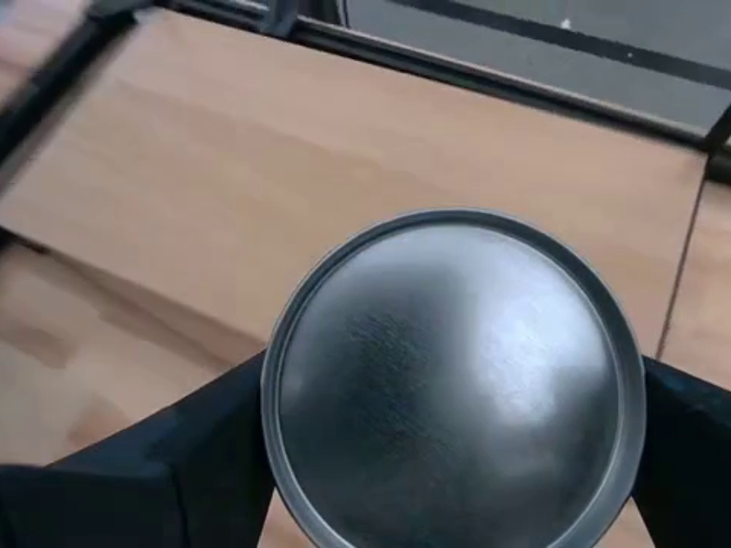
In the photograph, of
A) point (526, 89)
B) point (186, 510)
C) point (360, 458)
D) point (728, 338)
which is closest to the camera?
point (186, 510)

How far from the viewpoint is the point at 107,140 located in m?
0.349

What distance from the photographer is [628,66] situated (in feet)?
4.588

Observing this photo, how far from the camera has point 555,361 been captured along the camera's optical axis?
8.7 cm

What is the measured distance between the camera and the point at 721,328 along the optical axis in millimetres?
276

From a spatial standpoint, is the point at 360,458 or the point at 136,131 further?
the point at 136,131

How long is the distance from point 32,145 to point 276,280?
0.860ft

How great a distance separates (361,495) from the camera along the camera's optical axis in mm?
82

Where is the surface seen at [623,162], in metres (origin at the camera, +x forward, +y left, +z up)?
(0.279, -0.153, 0.066)

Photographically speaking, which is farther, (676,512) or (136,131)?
(136,131)

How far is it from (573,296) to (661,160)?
9.44 inches

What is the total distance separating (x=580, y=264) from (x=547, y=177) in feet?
0.701

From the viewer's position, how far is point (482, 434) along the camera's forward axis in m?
0.084

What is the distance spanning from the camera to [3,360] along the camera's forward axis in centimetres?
34.8

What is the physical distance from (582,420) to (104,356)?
0.329m

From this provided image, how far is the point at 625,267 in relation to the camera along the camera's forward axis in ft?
0.835

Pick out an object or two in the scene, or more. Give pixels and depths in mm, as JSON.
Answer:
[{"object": "can", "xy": [453, 373], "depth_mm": 87}]

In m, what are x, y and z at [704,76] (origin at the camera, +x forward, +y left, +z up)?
(1.344, -0.982, 0.571)
